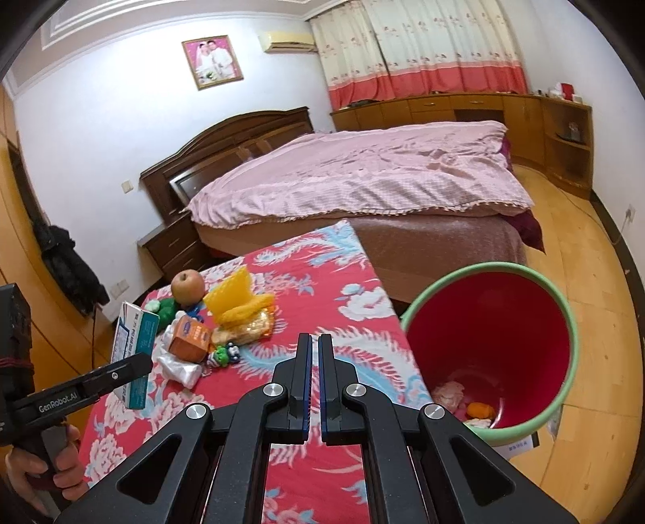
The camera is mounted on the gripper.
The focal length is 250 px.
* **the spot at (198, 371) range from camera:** 29 cm.
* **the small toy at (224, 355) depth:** 29 cm.
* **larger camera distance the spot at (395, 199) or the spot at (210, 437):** The spot at (395, 199).
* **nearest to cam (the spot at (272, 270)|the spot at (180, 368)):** The spot at (180, 368).
